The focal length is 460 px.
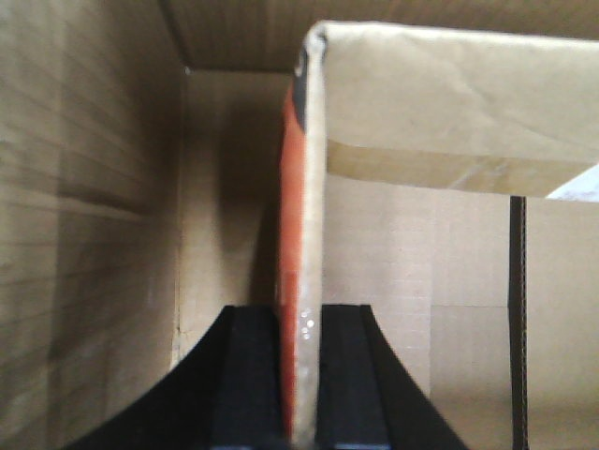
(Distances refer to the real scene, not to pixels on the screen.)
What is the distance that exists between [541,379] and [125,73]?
27.9cm

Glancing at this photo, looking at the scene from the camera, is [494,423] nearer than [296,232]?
No

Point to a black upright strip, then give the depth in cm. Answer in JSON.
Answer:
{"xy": [517, 320], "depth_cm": 27.8}

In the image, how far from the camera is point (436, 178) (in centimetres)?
18.0

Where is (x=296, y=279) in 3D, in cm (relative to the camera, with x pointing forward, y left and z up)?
(8.1, -0.1, -1.3)

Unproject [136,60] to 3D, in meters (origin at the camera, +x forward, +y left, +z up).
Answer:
(0.163, 0.053, 0.050)

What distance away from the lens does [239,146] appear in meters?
0.260

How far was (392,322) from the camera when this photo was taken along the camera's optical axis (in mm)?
266

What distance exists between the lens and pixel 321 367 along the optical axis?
8.0 centimetres

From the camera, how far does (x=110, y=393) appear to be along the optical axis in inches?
6.39

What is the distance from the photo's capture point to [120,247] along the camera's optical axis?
160 mm

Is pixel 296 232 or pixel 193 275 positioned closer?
pixel 296 232

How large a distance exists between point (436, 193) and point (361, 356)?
0.663 feet

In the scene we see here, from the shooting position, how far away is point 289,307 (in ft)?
0.272

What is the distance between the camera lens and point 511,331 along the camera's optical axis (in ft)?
0.910

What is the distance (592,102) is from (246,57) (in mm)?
170

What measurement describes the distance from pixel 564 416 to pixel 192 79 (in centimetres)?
29.3

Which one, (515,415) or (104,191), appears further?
(515,415)
